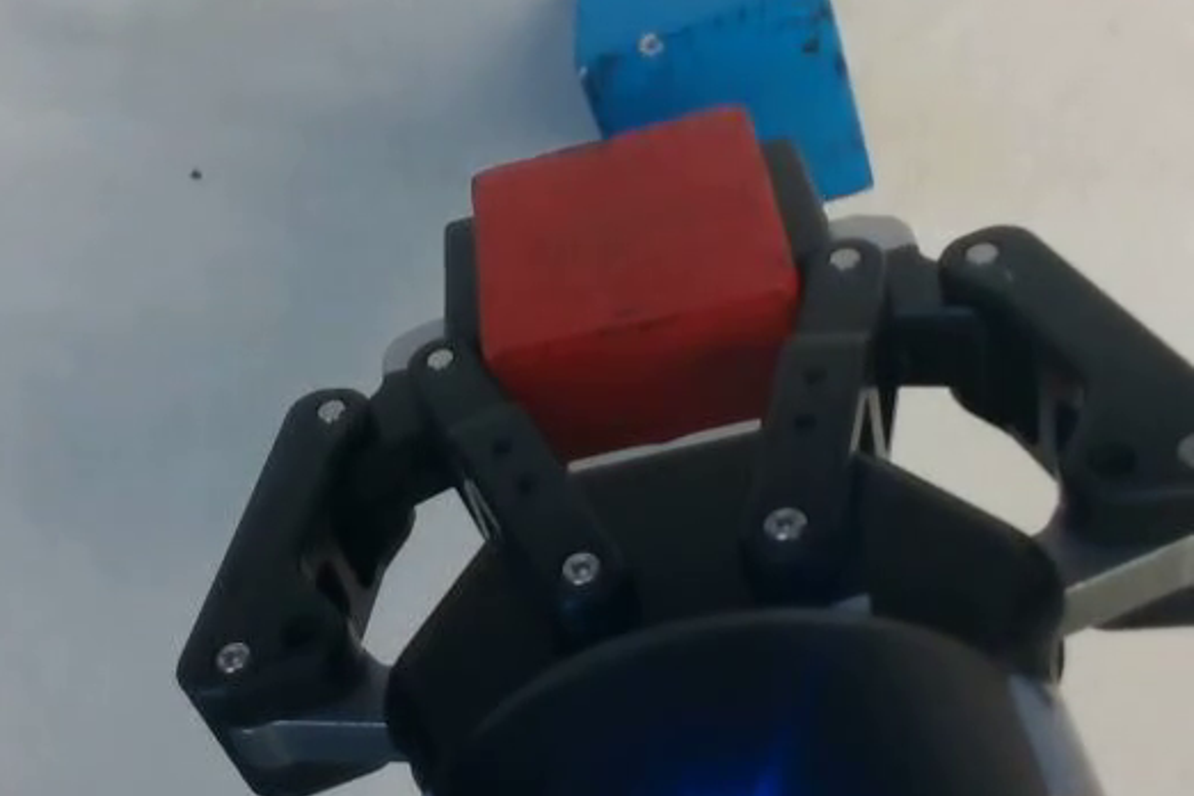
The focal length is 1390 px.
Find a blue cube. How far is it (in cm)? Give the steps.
Location: (707, 12)
Edge pixels: (588, 98), (838, 35)
Apparent span = √((838 - 588)² + (98 - 35)²) = 258 px
Actual span ≈ 4.9 cm
Distance = focal length × actual span / apparent span = 1390 × 4.9 / 258 = 26.4 cm
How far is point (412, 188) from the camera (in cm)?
35.5
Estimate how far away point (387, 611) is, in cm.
46.3
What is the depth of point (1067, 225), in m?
0.35
